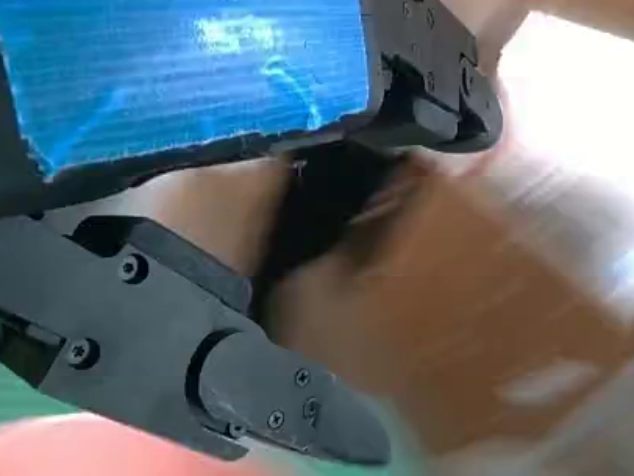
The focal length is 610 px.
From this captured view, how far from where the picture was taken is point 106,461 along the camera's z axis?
0.304m

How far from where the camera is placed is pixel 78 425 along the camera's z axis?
293 mm

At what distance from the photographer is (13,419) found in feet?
1.311

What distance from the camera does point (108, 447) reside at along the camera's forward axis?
0.993 ft
